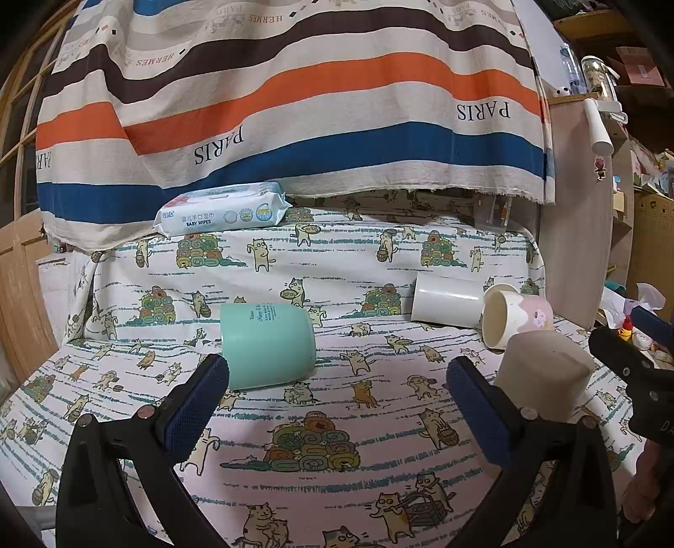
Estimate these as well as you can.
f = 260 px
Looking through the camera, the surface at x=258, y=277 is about 37.8 cm away.
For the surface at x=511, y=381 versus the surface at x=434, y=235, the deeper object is the surface at x=434, y=235.
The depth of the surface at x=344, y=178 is 41.7 cm.
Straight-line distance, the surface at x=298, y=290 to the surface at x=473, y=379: 33.5 cm.
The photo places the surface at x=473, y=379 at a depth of 8.4 cm.
